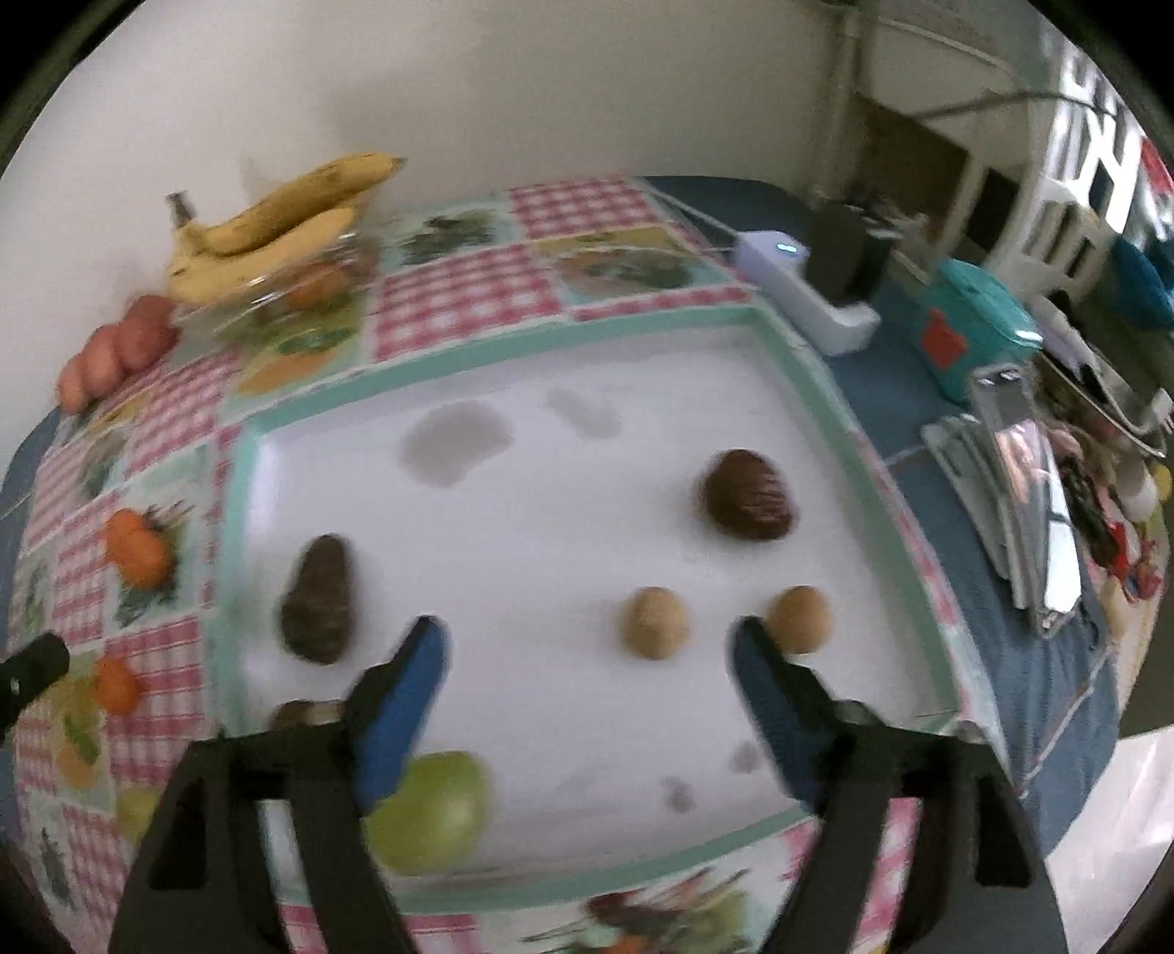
right or left: to end up in the horizontal centre of the frame, which way does the small round brown fruit at pixel (800, 614) move?
(A) right
(B) left

B

To bring the small round brown fruit at pixel (800, 614) to the green fruit at pixel (430, 826), is the motion to the right or to the left in the image?
(A) right
(B) left

B

So the gripper opens to 4 centimetres. Is the tan round fruit at pixel (654, 627) narrow enough for it?
(A) No
(B) Yes

B

Thinking about the tray at pixel (507, 485), would the green fruit at pixel (430, 826) need to go farther away from the camera or closer to the camera to end up in the same spot?
(A) closer
(B) farther

B

Given the green fruit at pixel (430, 826), is the small round brown fruit at pixel (800, 614) down or up from it in the picture?
(A) up
(B) down

A

To reach the green fruit at pixel (430, 826), does the tan round fruit at pixel (654, 627) need to go left or right, judging by the image?
(A) right
(B) left

B

Versus the small round brown fruit at pixel (800, 614), is the tray at pixel (507, 485) further right or further left in the image?
(A) left
(B) right

A

